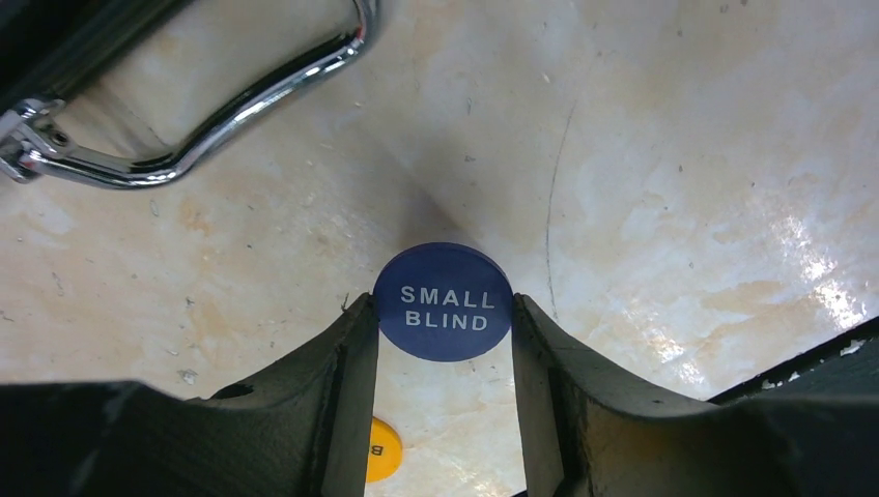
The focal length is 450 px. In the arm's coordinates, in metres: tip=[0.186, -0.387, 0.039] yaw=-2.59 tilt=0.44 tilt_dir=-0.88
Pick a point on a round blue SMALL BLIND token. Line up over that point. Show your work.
Round blue SMALL BLIND token: pixel (444, 292)
Where the gripper would land: (446, 306)
Error right in the picture ~ -0.001 m
Error up in the picture ~ 0.009 m
Picture right, in the arm's axes = (cos(yaw), sin(yaw)) = (cos(-2.59), sin(-2.59)) = (-0.852, -0.524)
Picture up, in the arm's axes = (-sin(yaw), cos(yaw)) = (0.524, -0.852)
Move = error right * picture right + error up * picture up = -0.001 * (-0.852, -0.524) + 0.009 * (0.524, -0.852) = (0.006, -0.007) m
New position = tip + move = (0.186, -0.387) + (0.006, -0.007) = (0.192, -0.394) m
Length of the move = sqrt(0.006**2 + (-0.007)**2) = 0.009 m
Already lined up (within 0.02 m)? 0.009 < 0.02, so yes
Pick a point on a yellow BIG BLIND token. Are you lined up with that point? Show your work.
Yellow BIG BLIND token: pixel (386, 445)
Where the gripper would land: (446, 306)
Error right in the picture ~ -0.032 m
Error up in the picture ~ -0.098 m
Picture right, in the arm's axes = (cos(yaw), sin(yaw)) = (cos(-2.59), sin(-2.59)) = (-0.852, -0.524)
Picture up, in the arm's axes = (-sin(yaw), cos(yaw)) = (0.524, -0.852)
Move = error right * picture right + error up * picture up = -0.032 * (-0.852, -0.524) + (-0.098) * (0.524, -0.852) = (-0.024, 0.100) m
New position = tip + move = (0.186, -0.387) + (-0.024, 0.100) = (0.162, -0.287) m
Length of the move = sqrt((-0.024)**2 + 0.100**2) = 0.103 m
Lined up (within 0.02 m)? 0.103 >= 0.02, so no
